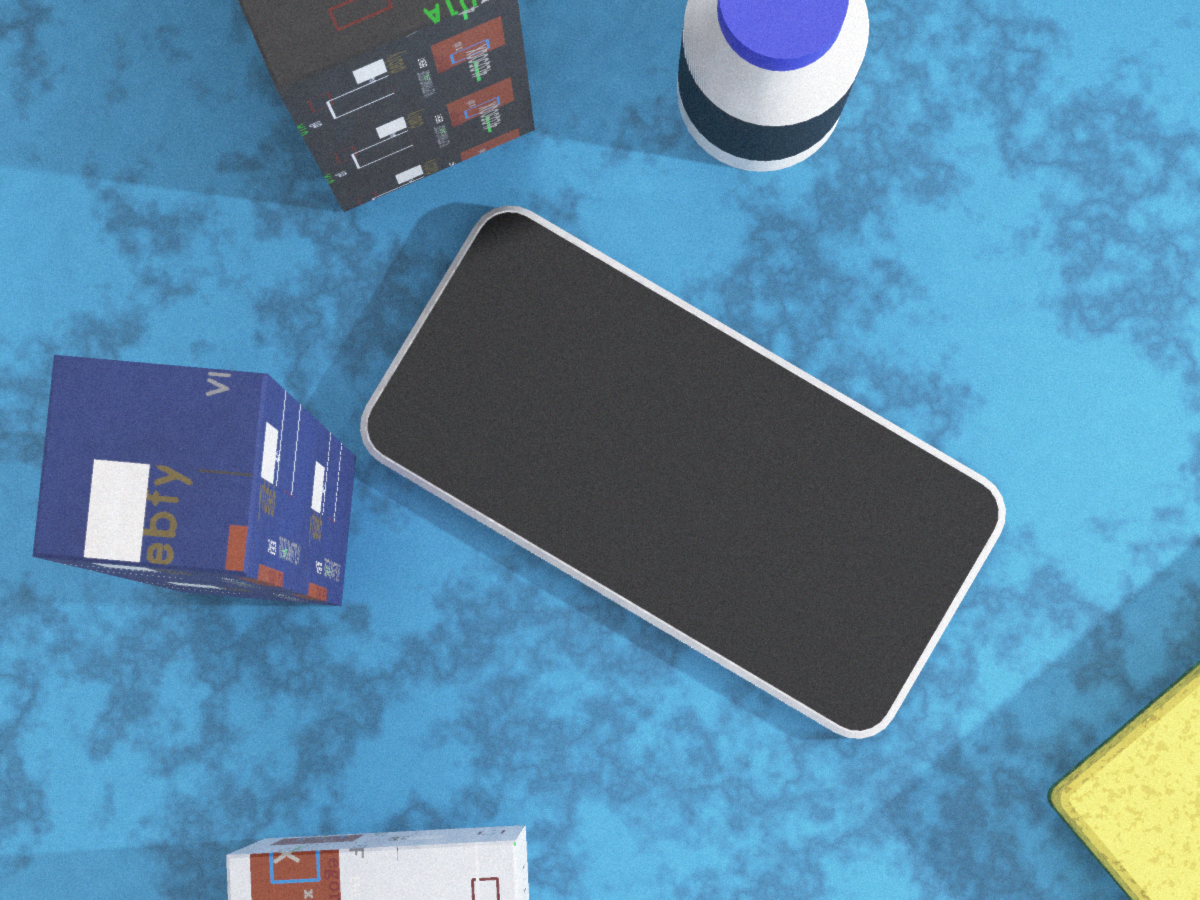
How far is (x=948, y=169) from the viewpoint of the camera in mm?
744

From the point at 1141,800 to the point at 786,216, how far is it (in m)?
0.177

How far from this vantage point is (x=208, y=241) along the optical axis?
743 mm

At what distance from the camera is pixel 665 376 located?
0.731 meters

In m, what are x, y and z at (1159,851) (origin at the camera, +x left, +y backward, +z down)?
(-0.140, -0.704, 0.101)

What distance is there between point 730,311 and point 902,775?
0.129 metres

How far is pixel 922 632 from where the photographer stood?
28.55 inches

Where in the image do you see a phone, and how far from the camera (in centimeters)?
(683, 471), 72.9 centimeters

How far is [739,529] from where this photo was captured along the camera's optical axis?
2.387ft

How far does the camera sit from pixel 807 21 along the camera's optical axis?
2.115 ft

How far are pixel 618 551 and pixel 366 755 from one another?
0.085 meters

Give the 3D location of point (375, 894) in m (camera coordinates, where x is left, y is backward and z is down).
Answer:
(0.052, -0.652, 0.103)

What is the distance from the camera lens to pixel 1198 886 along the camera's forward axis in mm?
703

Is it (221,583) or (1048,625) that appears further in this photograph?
(1048,625)

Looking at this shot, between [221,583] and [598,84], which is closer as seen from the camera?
[221,583]

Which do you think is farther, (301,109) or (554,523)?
(554,523)

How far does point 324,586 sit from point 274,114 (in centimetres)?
13.7

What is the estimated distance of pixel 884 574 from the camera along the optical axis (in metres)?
0.726
